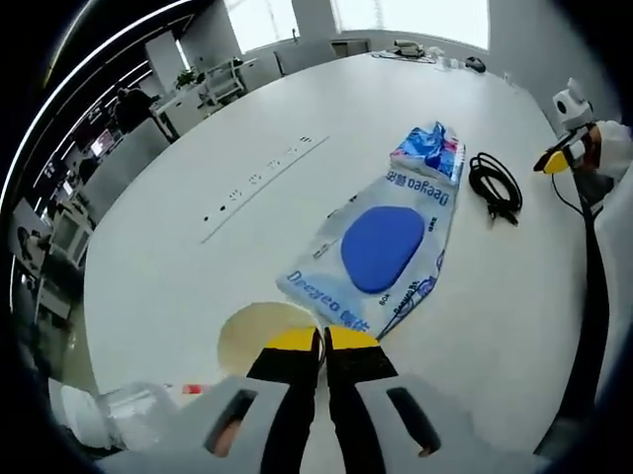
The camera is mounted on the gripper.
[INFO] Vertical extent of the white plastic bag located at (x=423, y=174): 0.03 meters
